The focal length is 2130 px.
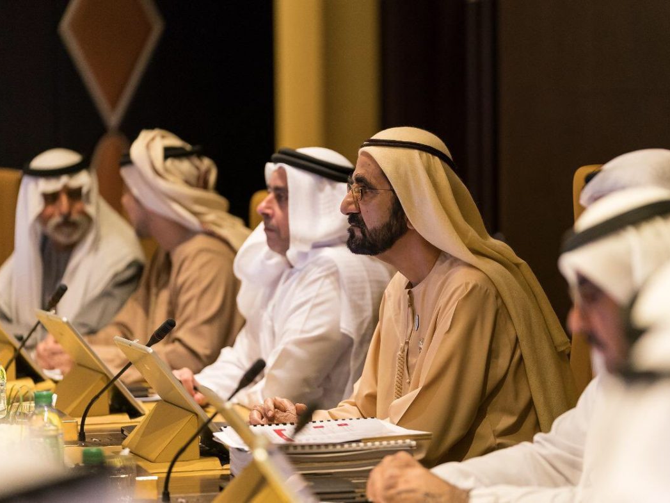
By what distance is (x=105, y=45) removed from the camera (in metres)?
14.0

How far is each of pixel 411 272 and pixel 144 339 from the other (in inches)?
154

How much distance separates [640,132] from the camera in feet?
24.2

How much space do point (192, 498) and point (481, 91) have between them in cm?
572

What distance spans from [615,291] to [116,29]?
11354mm

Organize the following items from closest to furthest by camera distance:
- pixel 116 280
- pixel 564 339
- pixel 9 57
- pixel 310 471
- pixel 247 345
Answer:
pixel 310 471 < pixel 564 339 < pixel 247 345 < pixel 116 280 < pixel 9 57

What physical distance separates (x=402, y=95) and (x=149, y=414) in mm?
6081

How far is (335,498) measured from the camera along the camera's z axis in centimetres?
419

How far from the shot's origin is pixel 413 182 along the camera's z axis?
19.4 feet

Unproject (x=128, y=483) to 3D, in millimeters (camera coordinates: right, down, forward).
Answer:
(-433, 487, 4472)

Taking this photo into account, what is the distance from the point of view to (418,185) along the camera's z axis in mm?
5893

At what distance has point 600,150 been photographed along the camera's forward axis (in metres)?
7.89

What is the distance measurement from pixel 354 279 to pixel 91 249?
12.5 feet

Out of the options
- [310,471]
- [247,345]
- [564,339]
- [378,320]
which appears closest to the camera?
[310,471]

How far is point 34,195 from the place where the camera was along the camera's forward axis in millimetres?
11161

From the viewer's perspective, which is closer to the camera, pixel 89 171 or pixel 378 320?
pixel 378 320

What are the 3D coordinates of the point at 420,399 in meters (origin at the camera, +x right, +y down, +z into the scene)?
(0.22, 0.37, 5.34)

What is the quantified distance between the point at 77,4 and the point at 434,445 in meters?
9.06

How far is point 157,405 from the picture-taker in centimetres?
563

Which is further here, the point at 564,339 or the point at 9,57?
the point at 9,57

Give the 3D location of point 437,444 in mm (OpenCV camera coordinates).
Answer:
(255, 479, 5295)

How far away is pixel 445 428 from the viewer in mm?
5283

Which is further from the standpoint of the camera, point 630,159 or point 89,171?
point 89,171
